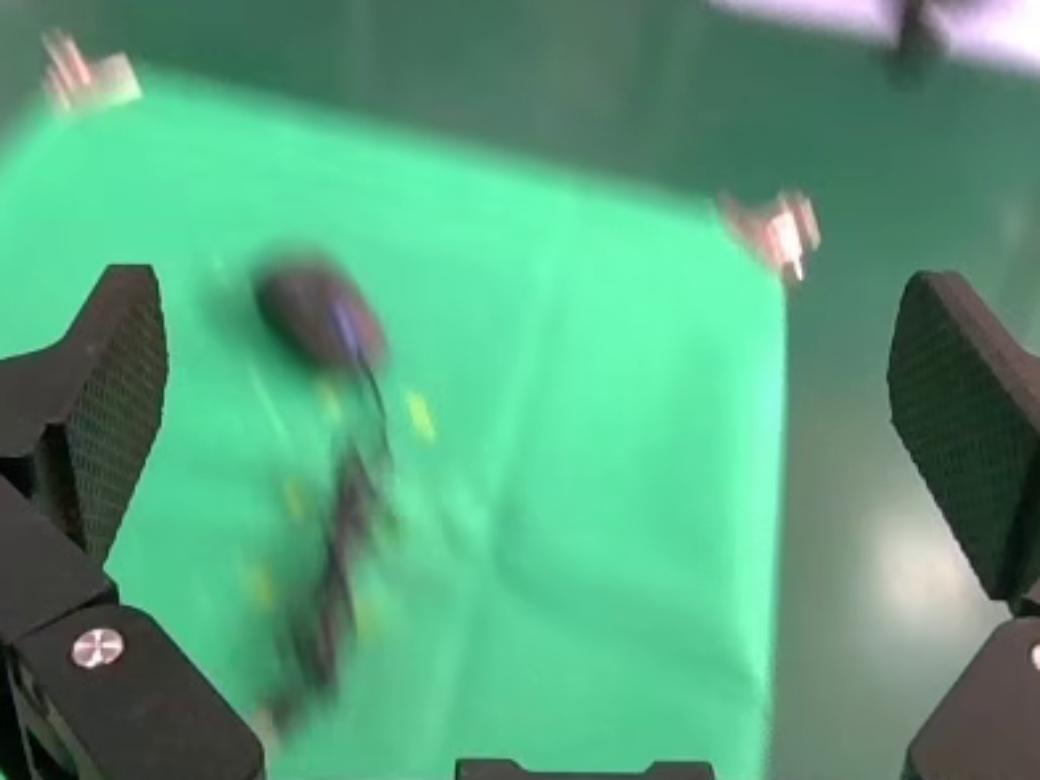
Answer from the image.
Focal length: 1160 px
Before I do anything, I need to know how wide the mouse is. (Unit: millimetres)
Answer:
About 60 mm.
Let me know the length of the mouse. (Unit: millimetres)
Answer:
About 99 mm.
